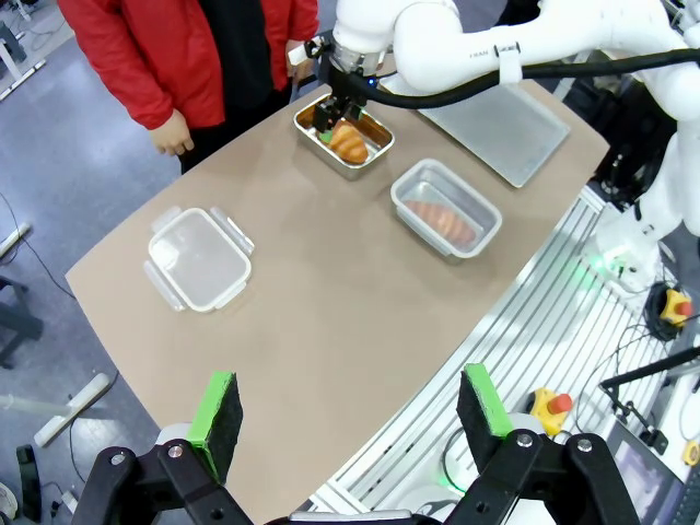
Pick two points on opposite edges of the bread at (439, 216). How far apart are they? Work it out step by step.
True size ≈ 11.8 cm
Opposite edges: (422, 202), (470, 242)
Size in the image = √((470 − 422)² + (242 − 202)²) = 62 px
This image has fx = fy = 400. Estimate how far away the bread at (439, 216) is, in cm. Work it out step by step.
Distance from the camera = focal length × true size / size in the image = 400 × 11.8 / 62 = 76.1 cm
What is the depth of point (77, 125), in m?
1.893
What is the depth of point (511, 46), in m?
0.390
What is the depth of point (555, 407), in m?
0.662
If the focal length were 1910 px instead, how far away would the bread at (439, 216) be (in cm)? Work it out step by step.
Distance from the camera = focal length × true size / size in the image = 1910 × 11.8 / 62 = 363.5 cm
